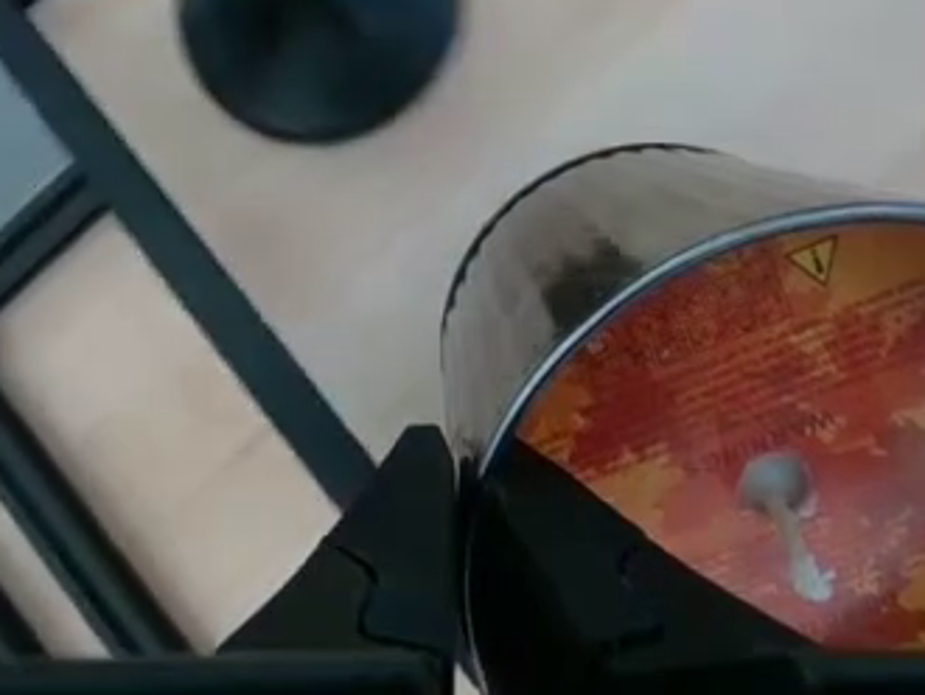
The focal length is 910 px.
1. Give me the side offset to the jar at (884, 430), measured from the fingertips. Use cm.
right by 6.3
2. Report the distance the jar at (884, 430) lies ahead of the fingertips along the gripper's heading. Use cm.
1.6
